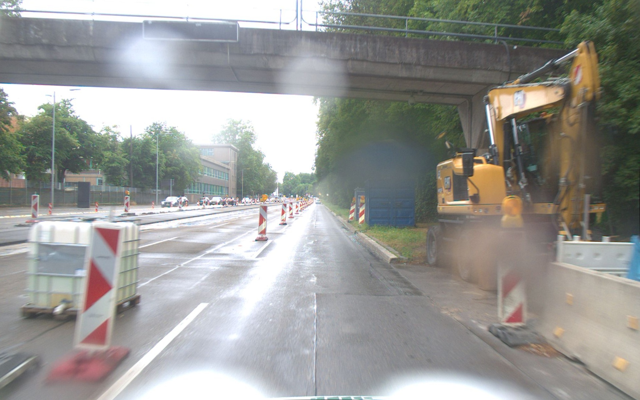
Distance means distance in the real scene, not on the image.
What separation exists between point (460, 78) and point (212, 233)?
13152 millimetres

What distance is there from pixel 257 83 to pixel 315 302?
955 cm

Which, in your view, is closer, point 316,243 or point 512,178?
point 512,178

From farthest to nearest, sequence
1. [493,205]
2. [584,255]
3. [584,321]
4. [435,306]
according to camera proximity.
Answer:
[493,205] > [435,306] > [584,255] > [584,321]

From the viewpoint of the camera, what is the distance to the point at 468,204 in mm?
10776

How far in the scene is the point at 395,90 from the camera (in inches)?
641

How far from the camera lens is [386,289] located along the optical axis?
967cm

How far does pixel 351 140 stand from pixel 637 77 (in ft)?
111

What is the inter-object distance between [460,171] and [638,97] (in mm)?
4920

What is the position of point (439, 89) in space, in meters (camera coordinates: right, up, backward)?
(3.37, 3.03, -15.88)

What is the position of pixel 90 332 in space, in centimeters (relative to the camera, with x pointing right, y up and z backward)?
(-208, -115, -477)

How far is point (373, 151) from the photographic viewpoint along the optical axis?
139 ft

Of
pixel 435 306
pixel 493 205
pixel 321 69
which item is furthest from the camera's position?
pixel 321 69

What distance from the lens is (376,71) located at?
14682 mm

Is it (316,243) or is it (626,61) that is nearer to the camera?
(626,61)

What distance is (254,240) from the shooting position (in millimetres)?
20183

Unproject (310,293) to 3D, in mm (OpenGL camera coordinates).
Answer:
(-241, -1540, -8981)

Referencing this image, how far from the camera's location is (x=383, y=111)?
93.9 ft

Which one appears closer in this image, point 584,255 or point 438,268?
point 584,255

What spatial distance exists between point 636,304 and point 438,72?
10.9 metres

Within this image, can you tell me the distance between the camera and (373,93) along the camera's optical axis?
16.6 meters

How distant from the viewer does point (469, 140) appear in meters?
16.7

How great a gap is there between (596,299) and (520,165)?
260 inches
